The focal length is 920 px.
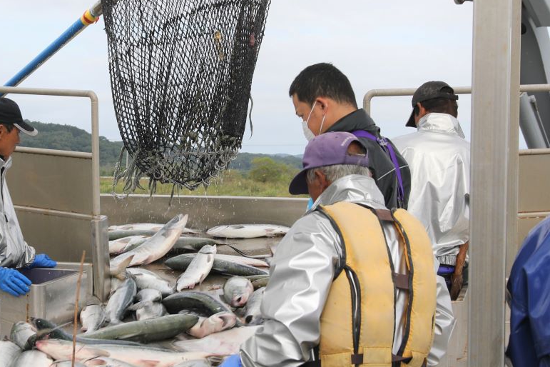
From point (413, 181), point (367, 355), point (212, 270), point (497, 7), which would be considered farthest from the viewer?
point (212, 270)

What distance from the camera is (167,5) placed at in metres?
4.87

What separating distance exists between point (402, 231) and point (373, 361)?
0.42 m

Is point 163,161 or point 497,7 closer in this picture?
point 497,7

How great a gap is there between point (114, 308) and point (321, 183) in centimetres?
214

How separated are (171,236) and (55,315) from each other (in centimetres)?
139

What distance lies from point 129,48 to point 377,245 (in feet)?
8.42

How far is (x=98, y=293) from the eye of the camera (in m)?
5.59

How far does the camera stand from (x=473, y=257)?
241cm

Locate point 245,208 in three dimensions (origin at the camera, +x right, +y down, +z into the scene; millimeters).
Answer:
(-251, 213, 7808)

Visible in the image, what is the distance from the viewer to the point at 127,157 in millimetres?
5467

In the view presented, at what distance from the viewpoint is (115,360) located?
13.3ft

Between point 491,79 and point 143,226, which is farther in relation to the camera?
point 143,226

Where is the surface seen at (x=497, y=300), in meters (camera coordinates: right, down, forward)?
(0.55, 0.29, 2.39)

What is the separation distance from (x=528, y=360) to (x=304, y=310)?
630 mm

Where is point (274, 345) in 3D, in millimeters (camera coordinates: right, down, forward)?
(-5, 494, 2833)

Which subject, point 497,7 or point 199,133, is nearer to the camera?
point 497,7

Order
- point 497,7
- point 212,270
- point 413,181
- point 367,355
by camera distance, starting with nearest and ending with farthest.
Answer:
point 497,7 → point 367,355 → point 413,181 → point 212,270

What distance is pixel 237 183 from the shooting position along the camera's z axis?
7.42m

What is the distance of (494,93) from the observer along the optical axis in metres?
2.34

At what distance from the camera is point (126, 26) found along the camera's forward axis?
5018mm

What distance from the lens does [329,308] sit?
9.37 ft

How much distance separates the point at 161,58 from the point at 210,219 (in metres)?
3.07
